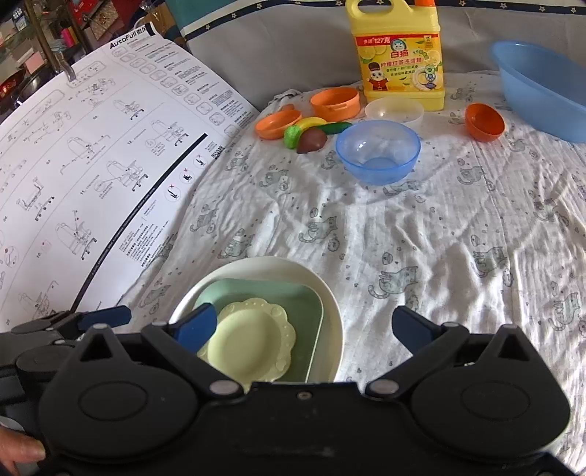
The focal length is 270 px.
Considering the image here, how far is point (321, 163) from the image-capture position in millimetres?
384

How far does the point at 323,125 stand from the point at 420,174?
0.193 meters

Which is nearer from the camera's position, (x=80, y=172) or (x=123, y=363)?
(x=123, y=363)

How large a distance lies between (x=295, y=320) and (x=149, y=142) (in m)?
0.455

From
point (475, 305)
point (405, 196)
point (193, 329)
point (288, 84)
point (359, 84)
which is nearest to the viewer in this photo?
point (193, 329)

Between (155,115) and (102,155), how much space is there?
15.1 cm

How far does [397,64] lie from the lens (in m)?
0.356

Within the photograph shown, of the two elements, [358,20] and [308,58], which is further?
[308,58]

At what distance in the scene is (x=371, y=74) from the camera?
0.391m

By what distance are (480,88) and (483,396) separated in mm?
563

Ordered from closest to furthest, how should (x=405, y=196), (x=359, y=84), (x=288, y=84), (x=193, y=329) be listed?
(x=193, y=329) < (x=405, y=196) < (x=359, y=84) < (x=288, y=84)

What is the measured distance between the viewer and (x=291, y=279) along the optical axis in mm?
256

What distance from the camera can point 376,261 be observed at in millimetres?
257

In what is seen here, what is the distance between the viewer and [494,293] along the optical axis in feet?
0.641

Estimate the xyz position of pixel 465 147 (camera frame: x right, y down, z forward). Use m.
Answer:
(0.231, -0.135, 0.321)

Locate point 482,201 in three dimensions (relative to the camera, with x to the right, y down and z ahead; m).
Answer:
(0.207, -0.047, 0.263)

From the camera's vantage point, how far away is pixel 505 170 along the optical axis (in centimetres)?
27.7

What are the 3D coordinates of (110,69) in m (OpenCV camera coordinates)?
(-0.465, -0.417, 0.430)

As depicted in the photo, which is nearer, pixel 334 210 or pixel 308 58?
pixel 334 210

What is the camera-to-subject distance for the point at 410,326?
0.354 ft

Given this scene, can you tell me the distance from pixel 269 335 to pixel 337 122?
34.9 cm

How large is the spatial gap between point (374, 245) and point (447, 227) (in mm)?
82

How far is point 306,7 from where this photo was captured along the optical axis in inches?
16.99
